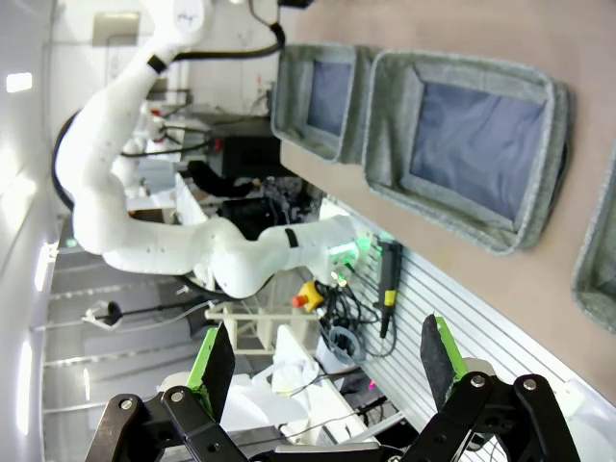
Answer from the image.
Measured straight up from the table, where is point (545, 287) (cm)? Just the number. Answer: 0.0
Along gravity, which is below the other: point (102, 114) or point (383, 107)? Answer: point (383, 107)
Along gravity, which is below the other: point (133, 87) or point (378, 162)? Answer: point (378, 162)
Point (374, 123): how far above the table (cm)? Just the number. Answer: 7.8
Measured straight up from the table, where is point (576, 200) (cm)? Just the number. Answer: 0.0
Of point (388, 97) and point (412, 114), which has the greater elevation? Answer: point (388, 97)
